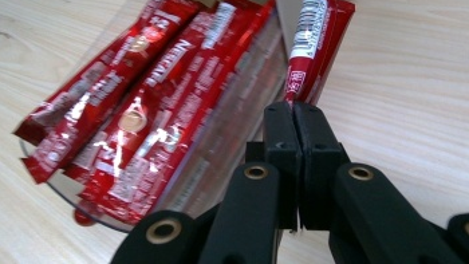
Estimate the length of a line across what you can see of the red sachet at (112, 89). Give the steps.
Real size: about 1.7 cm
Edge pixels: (100, 78), (121, 96)
Size in pixels = sqrt((121 - 100)^2 + (96 - 78)^2) = 28 px
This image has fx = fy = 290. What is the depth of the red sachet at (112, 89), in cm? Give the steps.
Depth = focal length * real size / size in pixels = 290 * 1.7 / 28 = 17.6 cm
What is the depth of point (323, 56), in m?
0.12
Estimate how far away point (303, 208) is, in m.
0.08
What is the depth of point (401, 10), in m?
0.26
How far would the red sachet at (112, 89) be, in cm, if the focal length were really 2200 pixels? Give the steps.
Depth = focal length * real size / size in pixels = 2200 * 1.7 / 28 = 133.6 cm
